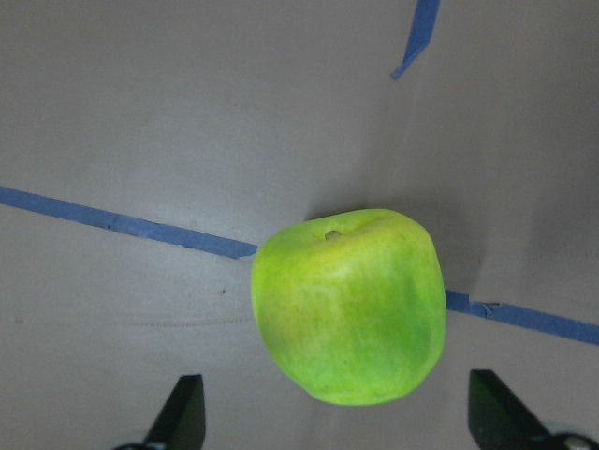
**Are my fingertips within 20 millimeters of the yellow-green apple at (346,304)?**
No.

